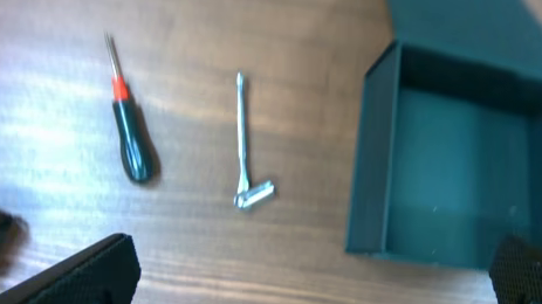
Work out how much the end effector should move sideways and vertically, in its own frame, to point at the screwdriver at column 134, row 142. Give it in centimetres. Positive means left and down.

+15.3, +8.5

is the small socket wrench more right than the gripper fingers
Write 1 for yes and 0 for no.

0

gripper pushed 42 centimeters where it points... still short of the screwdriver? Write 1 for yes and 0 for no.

0

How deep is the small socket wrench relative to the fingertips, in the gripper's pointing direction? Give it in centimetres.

19.5

